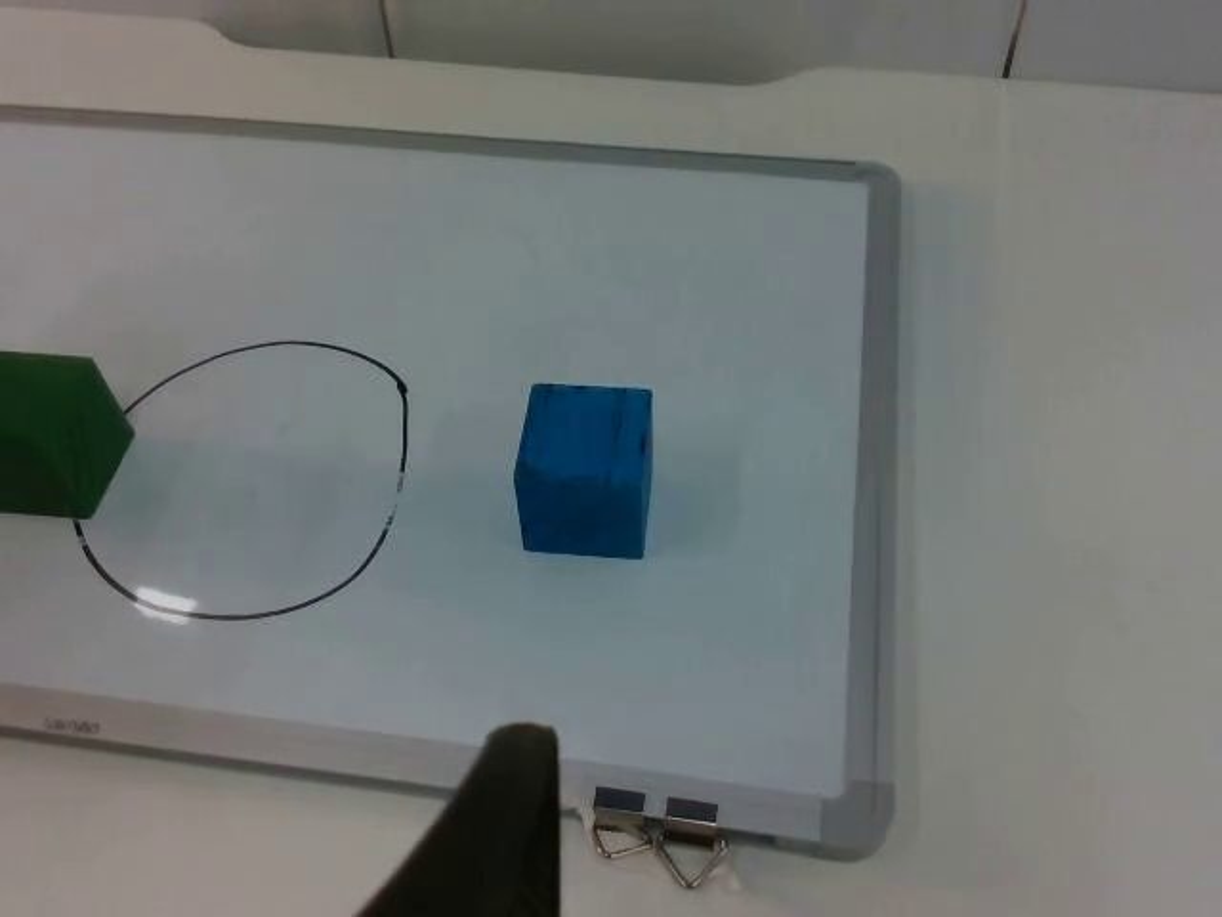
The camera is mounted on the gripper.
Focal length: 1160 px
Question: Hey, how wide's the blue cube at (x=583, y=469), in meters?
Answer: 0.051

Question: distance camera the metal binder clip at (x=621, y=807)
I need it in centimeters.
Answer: 39.4

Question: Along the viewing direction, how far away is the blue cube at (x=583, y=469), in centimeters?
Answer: 43.0

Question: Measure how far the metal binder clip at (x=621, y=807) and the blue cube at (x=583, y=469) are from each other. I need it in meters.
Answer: 0.121

